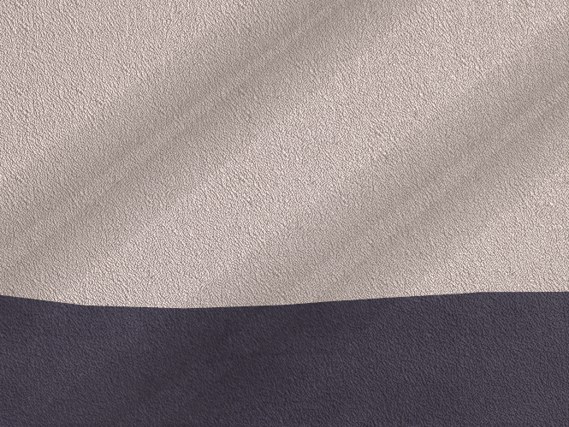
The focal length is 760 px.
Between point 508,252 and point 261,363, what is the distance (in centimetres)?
32

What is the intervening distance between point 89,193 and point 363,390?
40cm

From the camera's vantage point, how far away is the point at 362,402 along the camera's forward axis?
0.88 metres

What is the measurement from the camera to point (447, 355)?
878 millimetres

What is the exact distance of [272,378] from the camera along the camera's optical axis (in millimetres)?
887

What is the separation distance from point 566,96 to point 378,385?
1.34ft

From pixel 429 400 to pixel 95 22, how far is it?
1.94 feet

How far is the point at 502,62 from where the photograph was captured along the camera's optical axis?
89 cm

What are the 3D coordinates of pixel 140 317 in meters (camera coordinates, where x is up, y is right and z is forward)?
(-0.12, -0.17, 0.91)

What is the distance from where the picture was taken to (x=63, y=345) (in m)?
0.90

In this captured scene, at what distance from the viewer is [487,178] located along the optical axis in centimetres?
89

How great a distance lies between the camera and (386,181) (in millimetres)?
897

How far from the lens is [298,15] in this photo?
90 cm

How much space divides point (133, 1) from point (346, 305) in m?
0.44

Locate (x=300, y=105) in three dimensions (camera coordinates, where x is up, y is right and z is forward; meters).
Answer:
(0.13, 0.02, 0.90)

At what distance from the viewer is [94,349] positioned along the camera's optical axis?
900 millimetres

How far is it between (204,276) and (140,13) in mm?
322

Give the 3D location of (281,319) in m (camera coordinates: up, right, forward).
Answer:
(-0.13, 0.00, 0.90)
